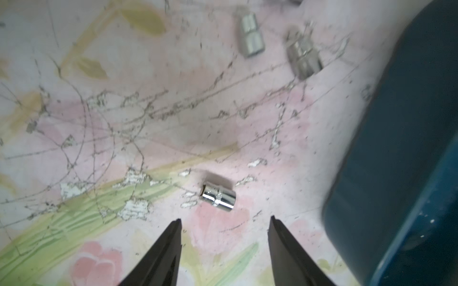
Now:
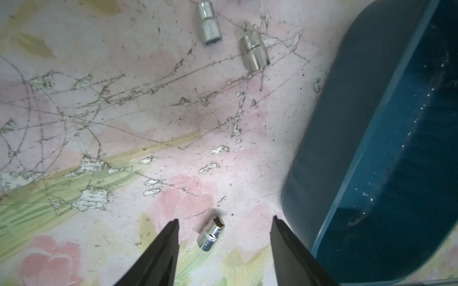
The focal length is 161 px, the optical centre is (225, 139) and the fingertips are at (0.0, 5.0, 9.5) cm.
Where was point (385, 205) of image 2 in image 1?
[447, 230]
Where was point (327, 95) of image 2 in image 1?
[378, 103]
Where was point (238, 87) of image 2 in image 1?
[278, 98]
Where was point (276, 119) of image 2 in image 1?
[319, 130]
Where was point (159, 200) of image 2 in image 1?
[195, 212]
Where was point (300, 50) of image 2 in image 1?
[347, 56]
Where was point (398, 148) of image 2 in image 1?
out of view
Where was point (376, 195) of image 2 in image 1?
[438, 215]
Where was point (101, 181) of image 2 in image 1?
[142, 193]
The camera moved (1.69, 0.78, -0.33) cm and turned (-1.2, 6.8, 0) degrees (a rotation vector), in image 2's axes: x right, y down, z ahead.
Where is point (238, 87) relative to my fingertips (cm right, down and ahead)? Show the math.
Match in image 1: (278, 98)
Lens distortion: small
With the camera's turn undone = (278, 98) rotated by (1.2, -6.8, 0) degrees = (258, 96)
Shift in x = 258 − 238 = 20 px
Pixels from centre = 258 − 225 = 33 px
Depth = (focal length × move right − pixels from centre × move ahead) / shift = (161 × 1.69 − 33 × (-0.33)) / 20 = (272.09 − (-10.89)) / 20 = 282.98 / 20 = 14.1 cm
Right of the camera ≈ 1.1 cm
Down from the camera ≈ -4.3 cm
From the fingertips = (right, down, depth) − fingertips = (1.1, -4.3, 14.1) − (0.0, 5.0, 9.5) = (1.1, -9.3, 4.6) cm
Would closing now pinch that exact spot? no
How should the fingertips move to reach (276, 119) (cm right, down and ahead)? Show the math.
Match in image 1: (319, 130)
Lens distortion: small
With the camera's turn undone = (319, 130) rotated by (1.2, -6.8, 0) degrees = (295, 127)
Shift in x = 295 − 276 = 19 px
Pixels from centre = 295 − 225 = 70 px
Depth = (focal length × move right − pixels from centre × move ahead) / shift = (161 × 1.69 − 70 × (-0.33)) / 19 = (272.09 − (-23.1)) / 19 = 295.19 / 19 = 15.5 cm
Right of the camera = (x − centre x) × depth / focal length = (276 − 225) × 15.5 / 161 = 4.9 cm
Down from the camera = (y − centre y) × depth / focal length = (119 − 139) × 15.5 / 161 = -1.9 cm
From the fingertips = (right, down, depth) − fingertips = (4.9, -1.9, 15.5) − (0.0, 5.0, 9.5) = (4.9, -6.9, 6.0) cm
Would closing now pinch that exact spot? no
